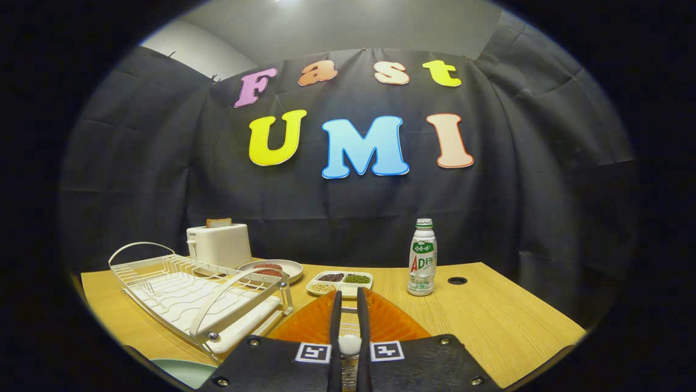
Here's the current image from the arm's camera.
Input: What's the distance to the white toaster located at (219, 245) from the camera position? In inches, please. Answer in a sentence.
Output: The distance from the camera to the white toaster located at (219, 245) is 19.8 in.
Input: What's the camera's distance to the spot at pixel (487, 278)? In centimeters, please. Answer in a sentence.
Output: The spot at pixel (487, 278) lies at roughly 41.4 cm from the camera.
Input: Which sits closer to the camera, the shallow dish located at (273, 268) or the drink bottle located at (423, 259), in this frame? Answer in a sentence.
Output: Depth-wise, of the shallow dish located at (273, 268) and the drink bottle located at (423, 259), the nearer is the drink bottle.
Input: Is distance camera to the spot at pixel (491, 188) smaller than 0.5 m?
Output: No.
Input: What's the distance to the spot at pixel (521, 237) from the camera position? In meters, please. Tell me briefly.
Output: The spot at pixel (521, 237) sits 0.563 m from the camera.
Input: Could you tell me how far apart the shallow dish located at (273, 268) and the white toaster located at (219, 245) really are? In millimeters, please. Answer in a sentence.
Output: Going straight from the shallow dish located at (273, 268) to the white toaster located at (219, 245) covers 213 mm.
